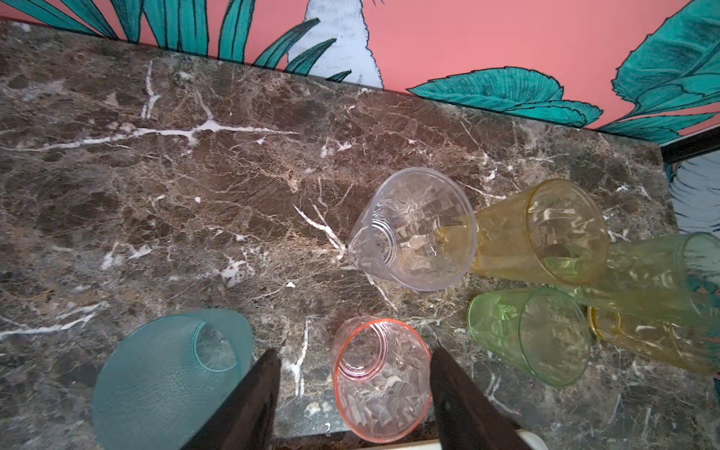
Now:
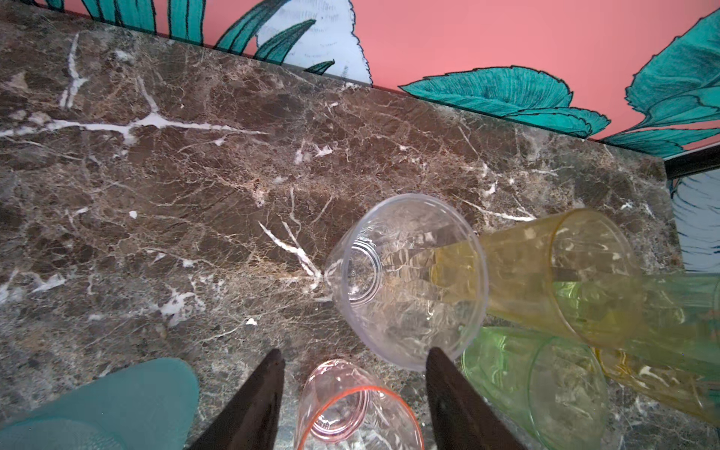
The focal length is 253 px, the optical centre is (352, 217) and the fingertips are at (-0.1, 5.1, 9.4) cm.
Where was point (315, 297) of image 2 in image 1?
[341, 266]
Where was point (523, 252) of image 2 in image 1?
[506, 216]
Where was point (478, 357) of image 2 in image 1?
[481, 317]
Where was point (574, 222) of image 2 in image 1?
[548, 190]
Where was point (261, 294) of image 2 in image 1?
[297, 262]
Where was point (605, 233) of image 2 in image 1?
[574, 198]
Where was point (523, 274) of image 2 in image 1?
[508, 235]
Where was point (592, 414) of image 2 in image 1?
[577, 353]
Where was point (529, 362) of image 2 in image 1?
[520, 310]
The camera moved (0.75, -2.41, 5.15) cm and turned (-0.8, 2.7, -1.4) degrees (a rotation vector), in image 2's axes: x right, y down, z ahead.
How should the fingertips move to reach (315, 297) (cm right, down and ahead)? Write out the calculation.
Match in image 1: (341, 266)
Lens distortion: small
Corrected for the turn = (341, 266) rotated by (0.8, -2.7, 1.4) degrees = (328, 262)
Shift in y = 262 − 297 = -35 px
Pixels from centre = 262 − 217 = 45 px
Depth = (focal length × move down − pixels from centre × move ahead) ÷ shift = (253 × (-2.41) − 45 × 5.15) ÷ (-35) = (-609.73 − 231.75) ÷ (-35) = -841.48 ÷ (-35) = 24.0 cm
Right of the camera ≈ -3.5 cm
Down from the camera ≈ 7.1 cm
Offset = (right, down, depth) − fingertips = (-3.5, 7.1, 24.0) − (-0.1, 5.1, 9.4) = (-3.4, 2.0, 14.6) cm
Would the fingertips close on that exact spot? no
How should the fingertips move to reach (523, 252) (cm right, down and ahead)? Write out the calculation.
Match in image 1: (506, 216)
Lens distortion: small
Corrected for the turn = (506, 216) rotated by (0.8, -2.7, 1.4) degrees = (490, 216)
Shift in y = 216 − 252 = -36 px
Pixels from centre = 216 − 217 = -1 px
Depth = (focal length × move down − pixels from centre × move ahead) ÷ shift = (253 × (-2.41) − (-1) × 5.15) ÷ (-36) = (-609.73 − (-5.15)) ÷ (-36) = -604.58 ÷ (-36) = 16.8 cm
Right of the camera = (x − centre x) × depth ÷ focal length = (523 − 352) × 16.8 ÷ 253 = 11.4 cm
Down from the camera = (y − centre y) × depth ÷ focal length = (252 − 217) × 16.8 ÷ 253 = 2.3 cm
Offset = (right, down, depth) − fingertips = (11.4, 2.3, 16.8) − (-0.1, 5.1, 9.4) = (11.5, -2.8, 7.4) cm
Would the fingertips close on that exact spot? no
